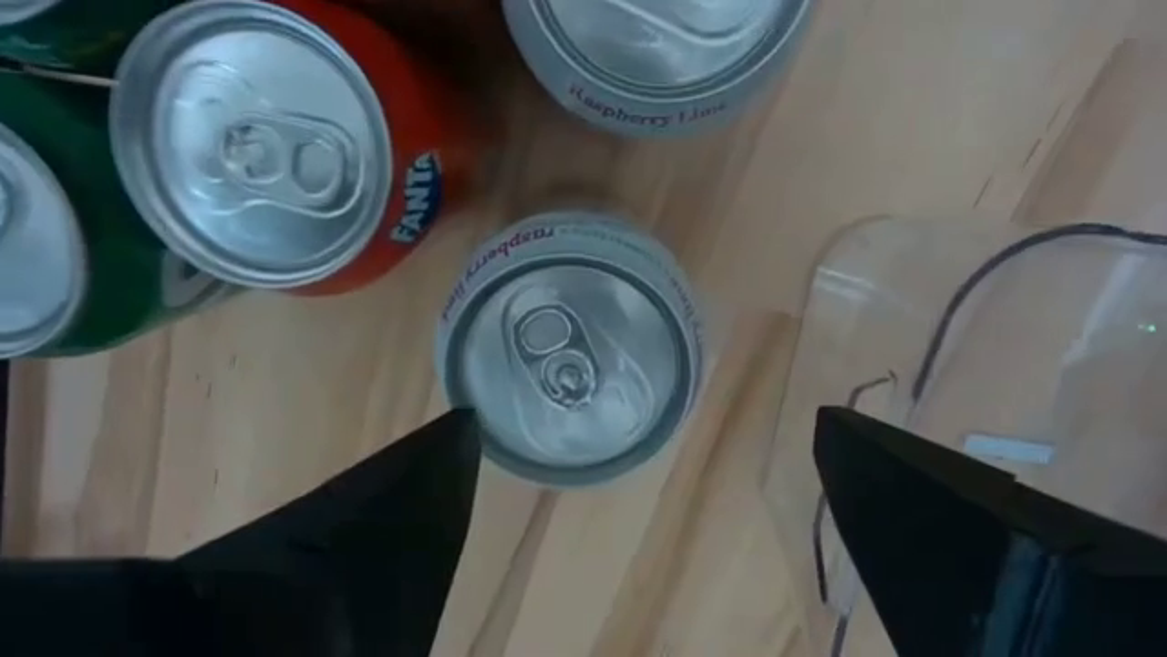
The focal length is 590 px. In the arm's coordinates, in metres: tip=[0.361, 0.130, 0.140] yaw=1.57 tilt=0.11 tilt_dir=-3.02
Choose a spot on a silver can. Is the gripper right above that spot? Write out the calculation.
Silver can: at (573, 347)
Going straight down, the gripper lands at: (635, 398)
Error right in the image ~ -0.014 m
Error up in the image ~ 0.012 m
Image right, in the arm's axes = (cos(yaw), sin(yaw)) = (cos(1.57), sin(1.57)) = (0.001, 1.000)
Image up, in the arm's axes = (-sin(yaw), cos(yaw)) = (-1.000, 0.001)
Move = error right * image right + error up * image up = -0.014 * (0.001, 1.000) + 0.012 * (-1.000, 0.001) = (-0.012, -0.014) m
New position = tip + move = (0.361, 0.130) + (-0.012, -0.014) = (0.349, 0.116) m
Distance to move = sqrt((-0.012)**2 + (-0.014)**2) = 0.018 m
Lined up (within 0.02 m)? 0.018 < 0.02, so yes
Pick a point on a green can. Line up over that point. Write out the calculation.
Green can: at (44, 238)
Going straight down, the gripper lands at: (635, 398)
Error right in the image ~ -0.122 m
Error up in the image ~ 0.036 m
Image right, in the arm's axes = (cos(yaw), sin(yaw)) = (cos(1.57), sin(1.57)) = (0.001, 1.000)
Image up, in the arm's axes = (-sin(yaw), cos(yaw)) = (-1.000, 0.001)
Move = error right * image right + error up * image up = -0.122 * (0.001, 1.000) + 0.036 * (-1.000, 0.001) = (-0.036, -0.122) m
New position = tip + move = (0.361, 0.130) + (-0.036, -0.122) = (0.325, 0.008) m
Distance to move = sqrt((-0.036)**2 + (-0.122)**2) = 0.127 m
Lined up before the move (within 0.02 m)? 0.127 >= 0.02, so no
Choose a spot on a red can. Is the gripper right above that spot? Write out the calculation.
Red can: at (274, 148)
Going straight down, the gripper lands at: (635, 398)
Error right in the image ~ -0.071 m
Error up in the image ~ 0.053 m
Image right, in the arm's axes = (cos(yaw), sin(yaw)) = (cos(1.57), sin(1.57)) = (0.001, 1.000)
Image up, in the arm's axes = (-sin(yaw), cos(yaw)) = (-1.000, 0.001)
Move = error right * image right + error up * image up = -0.071 * (0.001, 1.000) + 0.053 * (-1.000, 0.001) = (-0.053, -0.071) m
New position = tip + move = (0.361, 0.130) + (-0.053, -0.071) = (0.308, 0.059) m
Distance to move = sqrt((-0.053)**2 + (-0.071)**2) = 0.089 m
Lined up (within 0.02 m)? 0.089 >= 0.02, so no
